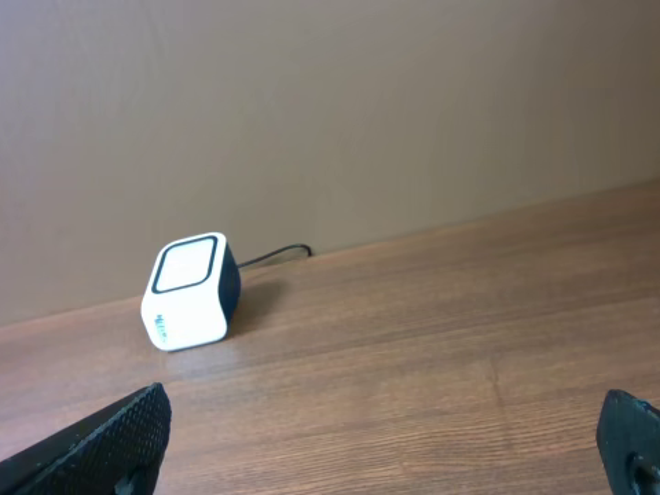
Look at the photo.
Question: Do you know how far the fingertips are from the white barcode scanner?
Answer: 43.9cm in a straight line.

